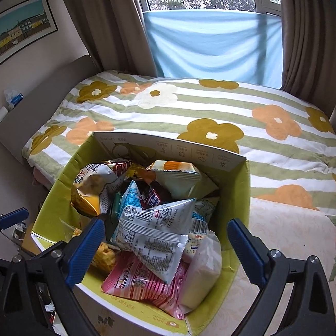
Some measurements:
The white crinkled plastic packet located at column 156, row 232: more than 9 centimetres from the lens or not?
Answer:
yes
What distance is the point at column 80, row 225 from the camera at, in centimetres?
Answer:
27.2 centimetres from the camera.
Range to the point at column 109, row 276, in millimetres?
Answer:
162 millimetres, roughly.
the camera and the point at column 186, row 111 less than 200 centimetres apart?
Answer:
yes
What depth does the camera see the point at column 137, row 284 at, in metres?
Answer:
Depth: 0.157 metres.
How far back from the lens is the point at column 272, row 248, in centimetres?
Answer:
Approximately 22.4 centimetres.
